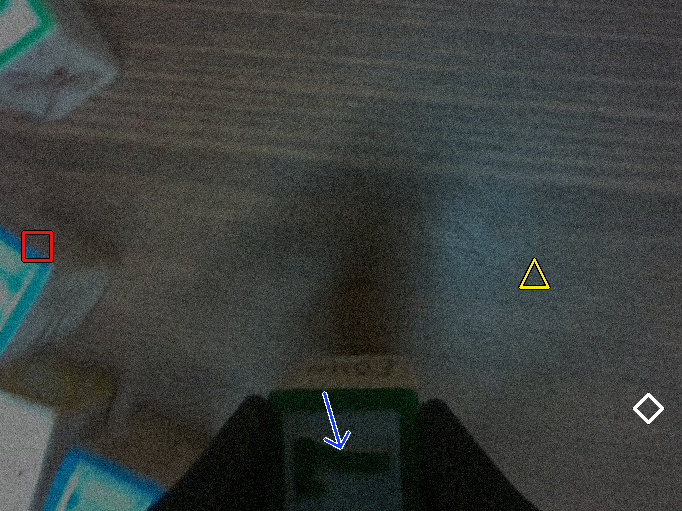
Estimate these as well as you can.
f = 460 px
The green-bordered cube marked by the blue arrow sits 7.5 centimetres from the camera.
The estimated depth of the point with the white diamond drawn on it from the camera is 13.4 centimetres.
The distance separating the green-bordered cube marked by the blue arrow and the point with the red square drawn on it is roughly 10.3 centimetres.
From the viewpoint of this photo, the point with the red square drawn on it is 12.7 centimetres away.
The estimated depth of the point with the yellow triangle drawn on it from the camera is 13.7 centimetres.
